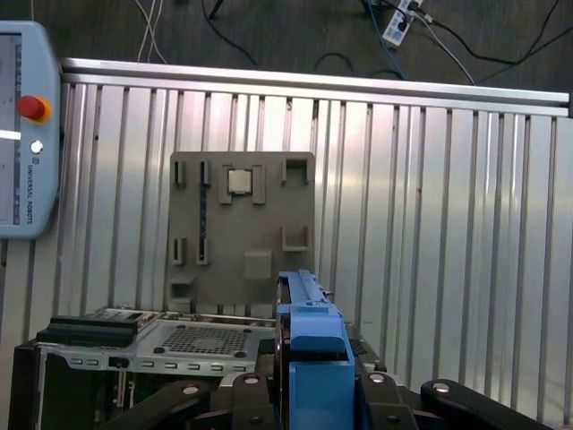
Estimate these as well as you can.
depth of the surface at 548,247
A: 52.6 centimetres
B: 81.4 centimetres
A
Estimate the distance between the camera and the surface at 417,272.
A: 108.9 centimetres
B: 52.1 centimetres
B
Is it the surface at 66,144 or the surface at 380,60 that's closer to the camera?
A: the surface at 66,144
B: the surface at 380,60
A
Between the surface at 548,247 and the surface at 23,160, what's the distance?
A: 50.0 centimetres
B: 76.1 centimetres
B
